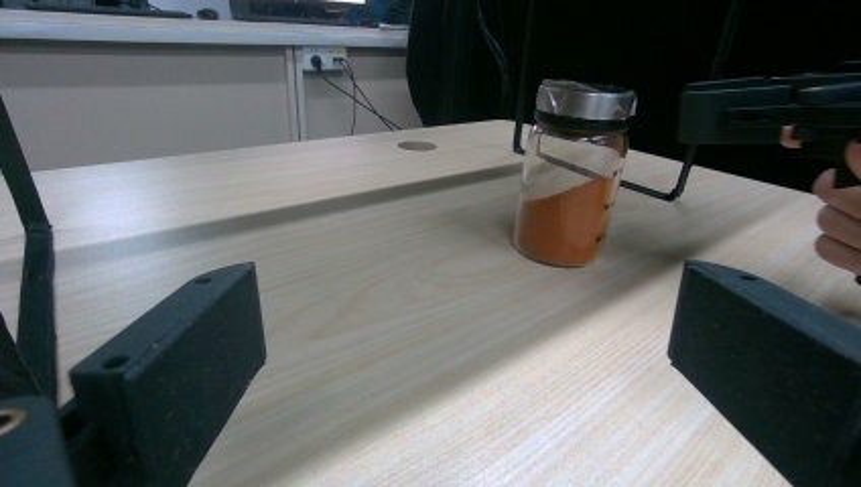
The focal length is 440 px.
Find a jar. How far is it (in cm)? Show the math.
Pixel: (571, 173)
Edge pixels: (524, 164), (617, 183)
Apparent size = sqrt((617 - 524)**2 + (183 - 164)**2) = 95 px
Actual size ~ 5.6 cm
Depth = focal length * actual size / apparent size = 440 * 5.6 / 95 = 25.9 cm
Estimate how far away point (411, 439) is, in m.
0.156
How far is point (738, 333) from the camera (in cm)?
7.9
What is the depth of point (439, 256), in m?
0.291
